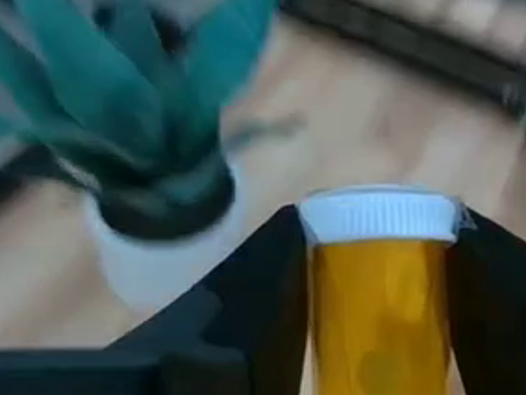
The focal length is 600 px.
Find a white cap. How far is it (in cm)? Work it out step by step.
Location: (365, 212)
Edge pixels: (301, 215), (460, 213)
Apparent size = √((460 − 301)² + (215 − 213)²) = 159 px
Actual size ≈ 2.6 cm
Depth = focal length × actual size ÷ apparent size = 600 × 2.6 ÷ 159 = 9.8 cm
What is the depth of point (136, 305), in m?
0.39
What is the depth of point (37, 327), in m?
0.38
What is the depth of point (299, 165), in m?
0.50
